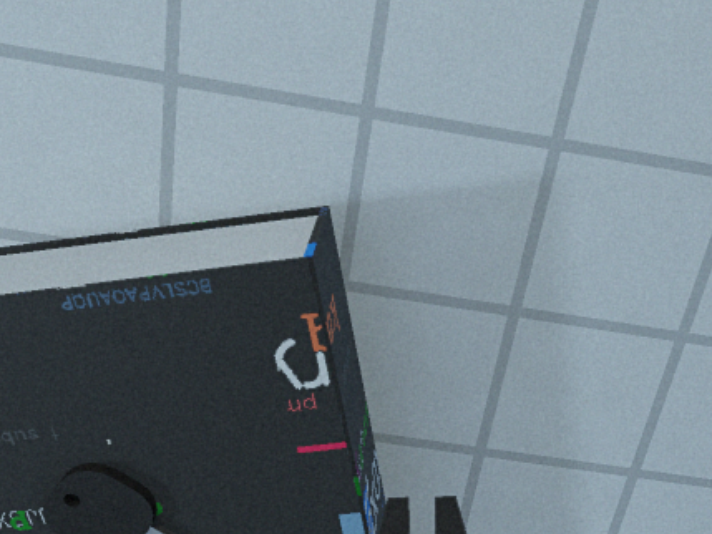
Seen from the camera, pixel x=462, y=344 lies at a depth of 0.203 m.
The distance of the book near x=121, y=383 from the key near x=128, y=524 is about 0.039 m.
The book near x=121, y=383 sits 0.175 m from the camera.
